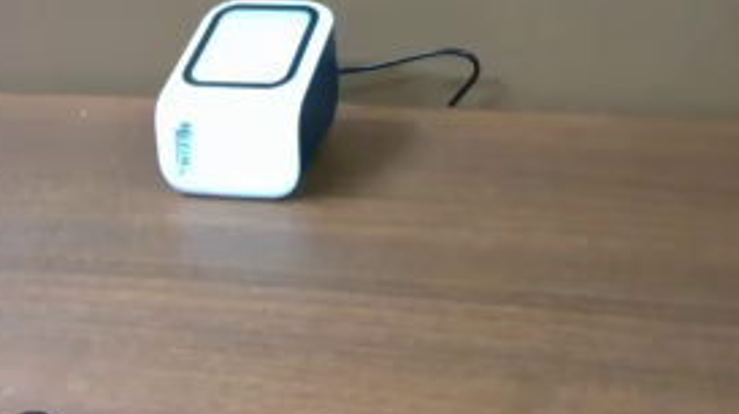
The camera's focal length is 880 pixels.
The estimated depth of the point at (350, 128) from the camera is 615 mm.
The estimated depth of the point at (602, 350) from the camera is 388 mm.
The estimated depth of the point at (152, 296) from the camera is 460 mm.
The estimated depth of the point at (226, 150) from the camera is 525 mm.
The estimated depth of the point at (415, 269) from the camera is 458 mm.
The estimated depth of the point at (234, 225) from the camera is 514 mm.
